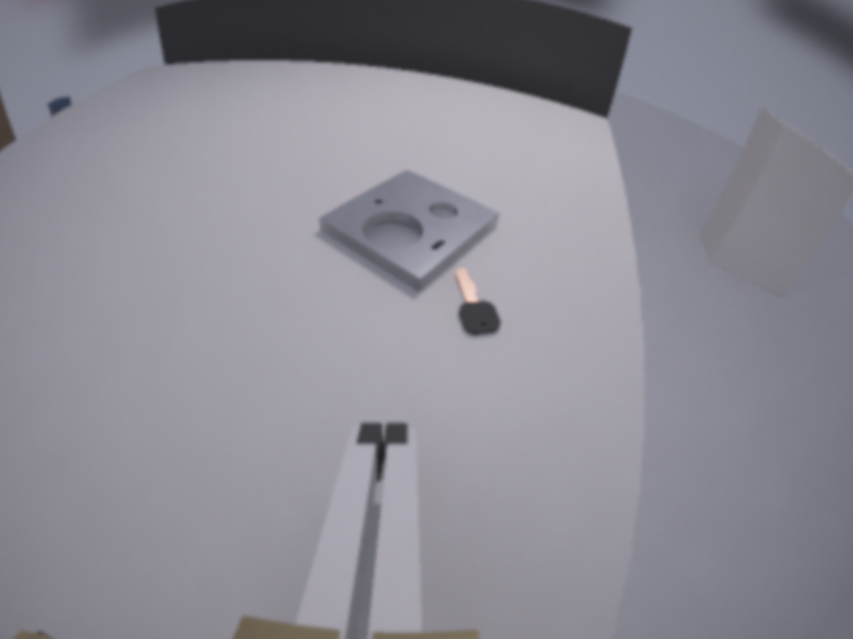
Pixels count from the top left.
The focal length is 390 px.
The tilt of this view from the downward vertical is 40°.
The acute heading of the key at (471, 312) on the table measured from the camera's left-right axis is 78°.
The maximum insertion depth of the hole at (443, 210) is 0.5 centimetres.
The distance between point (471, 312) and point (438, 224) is 7.7 centimetres.
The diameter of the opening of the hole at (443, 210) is 2.2 centimetres.
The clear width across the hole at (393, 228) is 4.3 centimetres.
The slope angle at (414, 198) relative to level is 0°.
